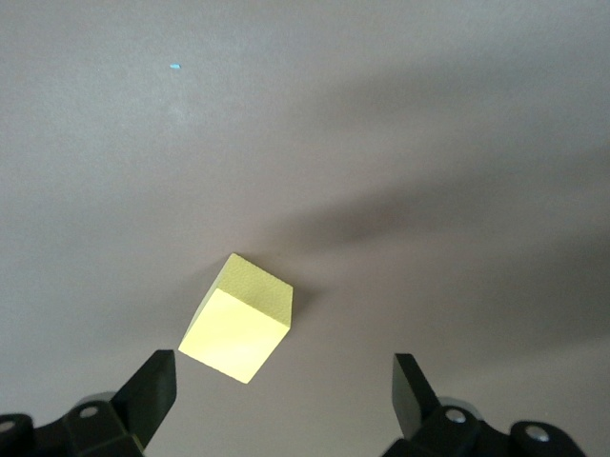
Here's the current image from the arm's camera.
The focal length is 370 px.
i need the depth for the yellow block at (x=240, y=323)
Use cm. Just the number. 26
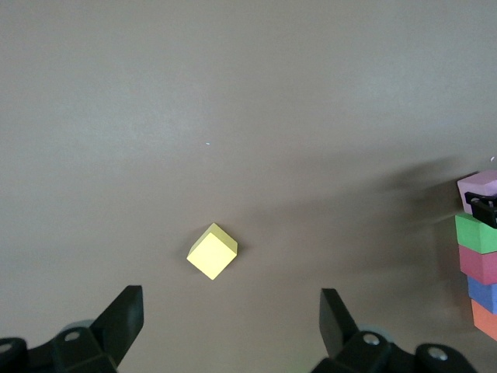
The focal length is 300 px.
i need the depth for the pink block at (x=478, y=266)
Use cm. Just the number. 54
